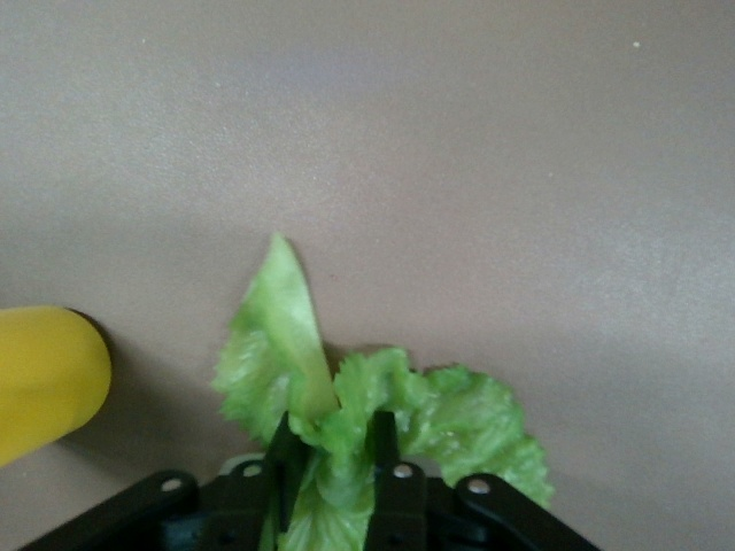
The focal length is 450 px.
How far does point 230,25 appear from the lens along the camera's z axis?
0.156 meters

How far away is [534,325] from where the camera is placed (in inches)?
6.23

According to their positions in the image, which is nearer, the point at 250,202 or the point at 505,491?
the point at 505,491

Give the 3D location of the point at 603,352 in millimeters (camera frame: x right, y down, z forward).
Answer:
(83, 27, 158)

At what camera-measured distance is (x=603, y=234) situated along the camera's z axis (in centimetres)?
15.6

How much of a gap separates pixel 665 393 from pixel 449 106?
0.421 ft

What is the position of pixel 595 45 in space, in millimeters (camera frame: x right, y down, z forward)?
(79, -81, 154)

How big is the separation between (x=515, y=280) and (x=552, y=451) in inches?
2.51

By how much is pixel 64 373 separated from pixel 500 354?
0.473ft

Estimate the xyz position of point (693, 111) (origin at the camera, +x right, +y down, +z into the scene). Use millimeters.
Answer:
(113, -58, 154)

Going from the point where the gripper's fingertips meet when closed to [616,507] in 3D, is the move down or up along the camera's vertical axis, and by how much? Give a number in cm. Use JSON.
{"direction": "down", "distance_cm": 2.4}

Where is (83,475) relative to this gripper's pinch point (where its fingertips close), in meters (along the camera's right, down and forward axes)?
(-0.097, 0.015, 0.002)

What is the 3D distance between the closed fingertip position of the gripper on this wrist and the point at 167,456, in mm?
65

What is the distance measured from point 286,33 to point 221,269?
0.087m

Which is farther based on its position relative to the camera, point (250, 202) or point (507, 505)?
point (250, 202)

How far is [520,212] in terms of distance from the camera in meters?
0.157

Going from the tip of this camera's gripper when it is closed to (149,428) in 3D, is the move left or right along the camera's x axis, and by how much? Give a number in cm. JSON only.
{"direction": "left", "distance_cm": 7.1}

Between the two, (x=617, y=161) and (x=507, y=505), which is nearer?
(x=507, y=505)

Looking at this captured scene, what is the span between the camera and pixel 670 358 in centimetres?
15.8

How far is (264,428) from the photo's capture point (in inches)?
6.05

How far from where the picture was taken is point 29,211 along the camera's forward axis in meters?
0.161

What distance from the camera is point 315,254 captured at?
159 millimetres

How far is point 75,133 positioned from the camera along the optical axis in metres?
0.159

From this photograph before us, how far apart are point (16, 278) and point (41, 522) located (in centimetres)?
9.3
